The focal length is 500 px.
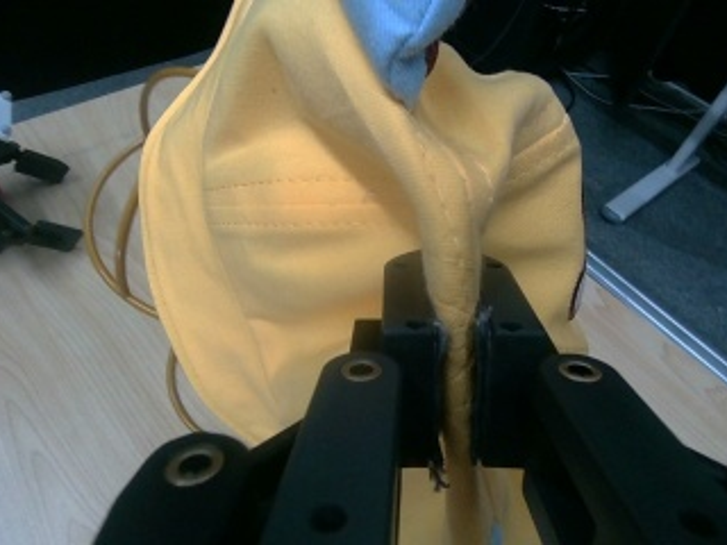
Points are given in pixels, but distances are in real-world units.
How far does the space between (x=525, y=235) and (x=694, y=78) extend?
2.06m

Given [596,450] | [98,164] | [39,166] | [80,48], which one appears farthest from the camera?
[80,48]

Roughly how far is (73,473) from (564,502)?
0.39m

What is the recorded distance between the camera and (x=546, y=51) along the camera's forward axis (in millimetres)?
1637

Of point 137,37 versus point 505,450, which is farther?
point 137,37

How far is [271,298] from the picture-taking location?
148 millimetres

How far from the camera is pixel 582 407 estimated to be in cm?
6.2

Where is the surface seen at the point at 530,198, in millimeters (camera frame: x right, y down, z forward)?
(47, -21, 135)

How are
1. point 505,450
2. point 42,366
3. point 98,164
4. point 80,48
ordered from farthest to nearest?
point 80,48 > point 98,164 > point 42,366 > point 505,450

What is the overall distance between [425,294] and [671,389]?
0.44 metres

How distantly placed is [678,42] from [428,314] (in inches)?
82.92

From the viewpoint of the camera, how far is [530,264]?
0.14 metres

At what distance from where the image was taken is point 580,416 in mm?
60

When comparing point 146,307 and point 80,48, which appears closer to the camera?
point 146,307

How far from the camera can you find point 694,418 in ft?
1.34

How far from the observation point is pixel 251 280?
0.15m

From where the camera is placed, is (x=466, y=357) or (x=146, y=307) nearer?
(x=466, y=357)

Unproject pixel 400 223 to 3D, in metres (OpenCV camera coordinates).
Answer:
(0.009, -0.012, 0.121)

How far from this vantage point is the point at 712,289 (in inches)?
49.07

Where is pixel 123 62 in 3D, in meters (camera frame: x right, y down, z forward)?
(-0.448, -0.394, 0.948)

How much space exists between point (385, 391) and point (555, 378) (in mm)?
24

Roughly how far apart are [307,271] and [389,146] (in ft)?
0.18

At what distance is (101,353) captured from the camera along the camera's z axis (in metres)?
0.41
